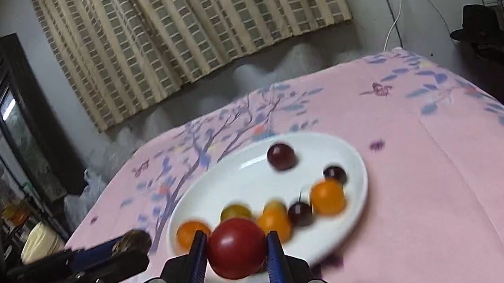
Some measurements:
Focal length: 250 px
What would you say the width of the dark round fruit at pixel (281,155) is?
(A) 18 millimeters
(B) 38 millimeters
B
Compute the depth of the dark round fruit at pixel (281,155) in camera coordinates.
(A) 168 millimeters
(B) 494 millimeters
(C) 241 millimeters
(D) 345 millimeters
D
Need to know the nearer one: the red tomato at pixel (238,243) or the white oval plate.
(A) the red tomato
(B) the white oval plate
A
